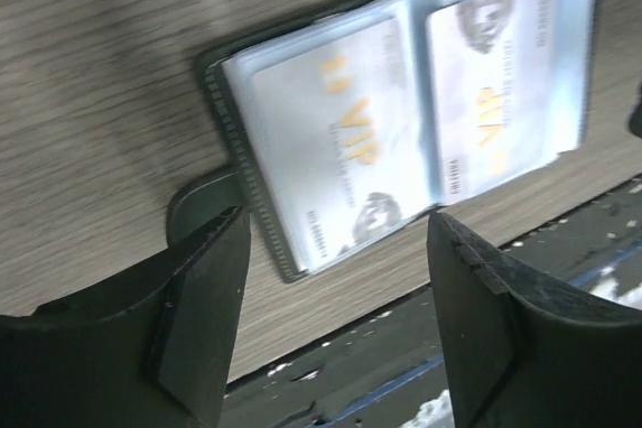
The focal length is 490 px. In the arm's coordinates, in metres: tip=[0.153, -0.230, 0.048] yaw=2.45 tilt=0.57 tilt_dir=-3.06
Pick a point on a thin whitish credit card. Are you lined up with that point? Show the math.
Thin whitish credit card: at (492, 30)
Spot straight below the gripper: (303, 179)
Error right in the picture ≈ 0.074 m
Error up in the picture ≈ 0.046 m
Picture right, in the arm's axes = (cos(yaw), sin(yaw)) = (cos(2.45), sin(2.45)) = (-0.770, 0.638)
Picture up, in the arm's axes = (-sin(yaw), cos(yaw)) = (-0.638, -0.770)
Move = error right · picture right + error up · picture up = 0.074 · (-0.770, 0.638) + 0.046 · (-0.638, -0.770) = (-0.086, 0.012) m
Goal = tip + move = (0.153, -0.230) + (-0.086, 0.012) = (0.067, -0.218) m
Distance to move = √((-0.086)² + 0.012²) = 0.087 m
Lined up (within 0.02 m)? 0.087 ≥ 0.02, so no
